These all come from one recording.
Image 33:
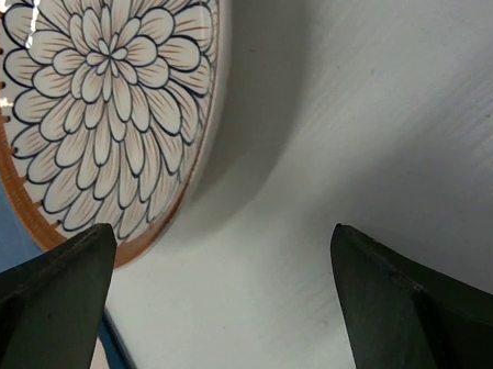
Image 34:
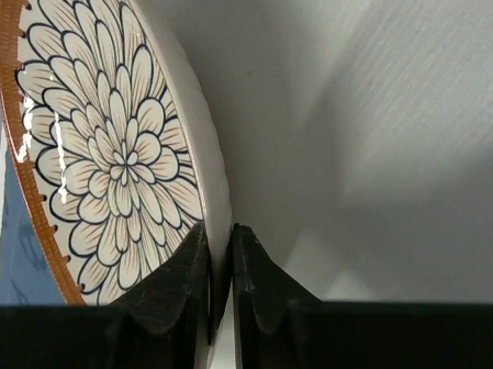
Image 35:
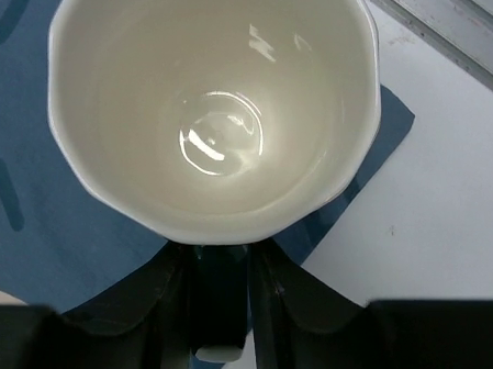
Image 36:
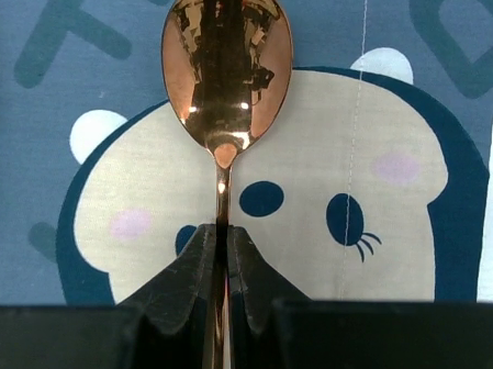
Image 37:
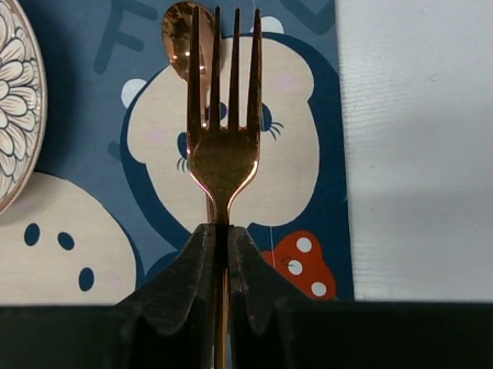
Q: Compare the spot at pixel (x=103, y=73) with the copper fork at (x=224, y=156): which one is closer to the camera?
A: The copper fork at (x=224, y=156)
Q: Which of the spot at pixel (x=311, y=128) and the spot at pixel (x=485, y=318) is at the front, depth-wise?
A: The spot at pixel (x=485, y=318)
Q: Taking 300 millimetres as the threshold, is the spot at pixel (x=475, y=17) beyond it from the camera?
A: No
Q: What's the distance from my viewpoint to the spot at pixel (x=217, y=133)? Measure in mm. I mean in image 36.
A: Approx. 139 millimetres
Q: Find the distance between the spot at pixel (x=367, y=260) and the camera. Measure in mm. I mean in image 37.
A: Approx. 268 millimetres
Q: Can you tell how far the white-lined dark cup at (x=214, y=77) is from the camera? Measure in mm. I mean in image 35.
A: Approx. 137 millimetres
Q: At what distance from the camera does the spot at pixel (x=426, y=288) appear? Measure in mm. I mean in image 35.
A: Approx. 215 millimetres
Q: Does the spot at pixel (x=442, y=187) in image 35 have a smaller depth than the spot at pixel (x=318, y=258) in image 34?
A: No
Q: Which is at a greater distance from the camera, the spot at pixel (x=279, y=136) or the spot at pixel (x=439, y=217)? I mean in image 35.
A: The spot at pixel (x=439, y=217)
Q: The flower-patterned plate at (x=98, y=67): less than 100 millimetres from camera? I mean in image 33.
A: No
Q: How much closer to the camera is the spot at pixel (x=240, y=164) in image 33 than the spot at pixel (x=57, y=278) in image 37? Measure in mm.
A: 152 millimetres
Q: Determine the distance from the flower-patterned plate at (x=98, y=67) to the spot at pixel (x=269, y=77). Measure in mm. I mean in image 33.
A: Approx. 106 millimetres
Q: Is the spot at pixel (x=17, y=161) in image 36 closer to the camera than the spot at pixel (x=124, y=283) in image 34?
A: Yes
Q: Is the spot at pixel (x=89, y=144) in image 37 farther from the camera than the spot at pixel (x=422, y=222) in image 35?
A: Yes
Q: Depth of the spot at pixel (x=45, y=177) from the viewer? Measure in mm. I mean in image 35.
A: Approx. 206 millimetres
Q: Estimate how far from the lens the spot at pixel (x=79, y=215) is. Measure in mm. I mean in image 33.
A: Approx. 224 millimetres
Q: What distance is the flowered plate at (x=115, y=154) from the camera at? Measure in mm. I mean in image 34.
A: Approx. 215 millimetres
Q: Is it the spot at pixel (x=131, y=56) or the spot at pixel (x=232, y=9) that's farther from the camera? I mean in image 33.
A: The spot at pixel (x=131, y=56)
